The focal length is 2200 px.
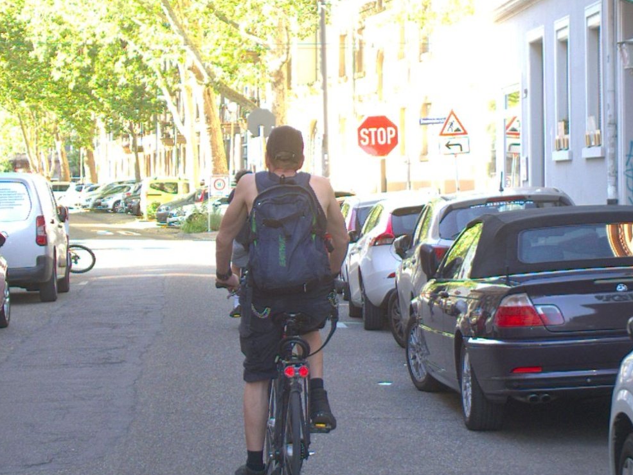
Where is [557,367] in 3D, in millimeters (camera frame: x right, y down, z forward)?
(1429, 768, 13118)

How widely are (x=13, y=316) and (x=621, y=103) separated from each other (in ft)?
32.1

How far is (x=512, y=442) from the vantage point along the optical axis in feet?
44.2

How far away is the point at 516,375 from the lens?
43.0 ft

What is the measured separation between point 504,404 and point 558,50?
2379cm

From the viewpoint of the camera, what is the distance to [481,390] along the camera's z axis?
13995 mm

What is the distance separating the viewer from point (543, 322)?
1311 centimetres

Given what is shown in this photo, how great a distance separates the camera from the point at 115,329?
76.3 ft

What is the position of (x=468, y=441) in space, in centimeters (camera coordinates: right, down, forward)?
(92, 123, 1340)

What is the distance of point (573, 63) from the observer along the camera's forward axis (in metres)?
34.3

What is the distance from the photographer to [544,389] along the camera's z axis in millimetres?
13043

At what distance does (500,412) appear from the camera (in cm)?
1363

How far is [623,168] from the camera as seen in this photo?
3025cm

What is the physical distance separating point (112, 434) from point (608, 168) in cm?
1896

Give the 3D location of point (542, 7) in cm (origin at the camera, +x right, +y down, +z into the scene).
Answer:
(382, -387, 3737)
